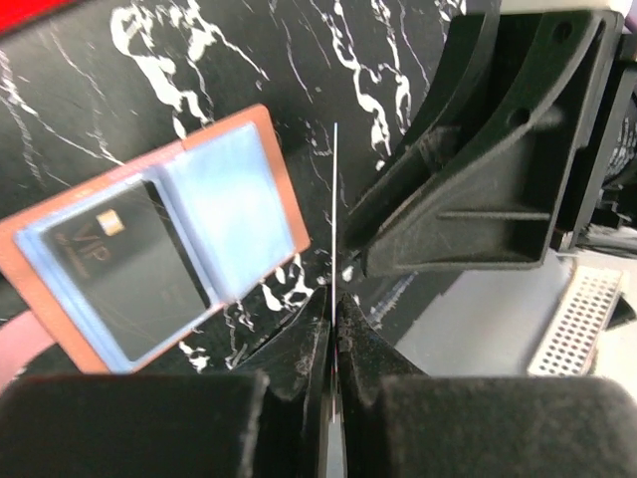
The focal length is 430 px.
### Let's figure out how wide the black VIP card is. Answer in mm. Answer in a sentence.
I'd say 53 millimetres.

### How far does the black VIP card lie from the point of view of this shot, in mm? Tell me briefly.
Approximately 214 millimetres.

